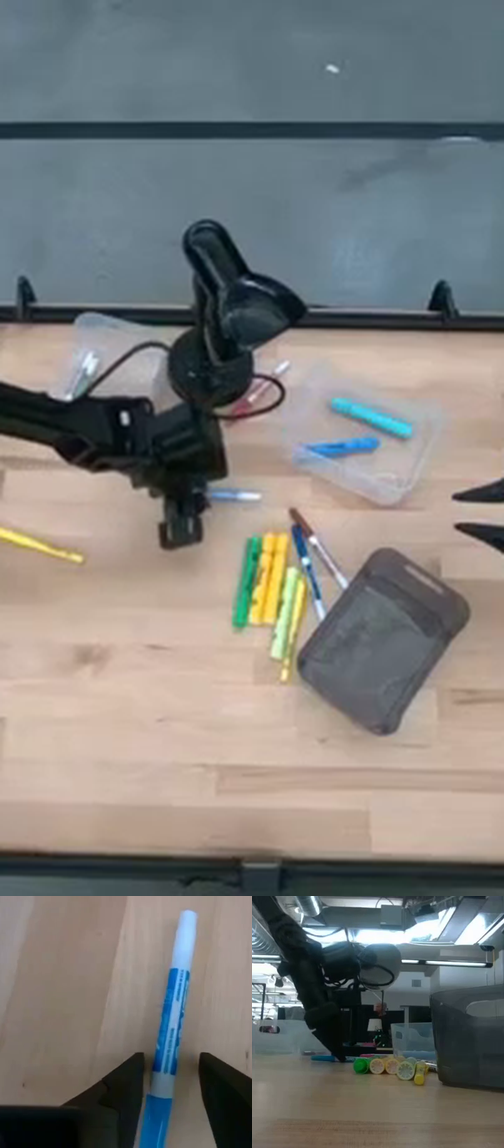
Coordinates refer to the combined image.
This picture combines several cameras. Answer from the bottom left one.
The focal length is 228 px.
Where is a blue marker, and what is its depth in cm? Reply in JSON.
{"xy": [169, 1022], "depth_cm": 10.4}
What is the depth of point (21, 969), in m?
0.11
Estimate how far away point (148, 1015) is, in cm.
11.2
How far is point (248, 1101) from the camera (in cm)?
6.2
